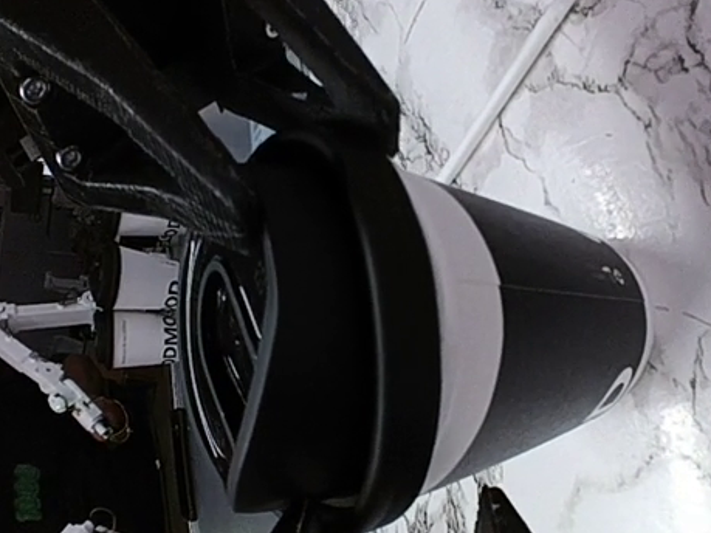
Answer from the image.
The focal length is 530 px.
camera depth of the point at (690, 152): 0.140 meters
the point at (577, 222) camera distance: 0.179 meters
distance from the point at (279, 491) to the point at (121, 490): 1.052 meters
the point at (284, 507) distance from viewpoint: 0.090 meters
the point at (33, 226) z-depth: 2.894 meters
estimated depth of the point at (121, 490): 0.941 meters
nearer item, the point at (279, 491) vs the point at (679, 168): the point at (279, 491)
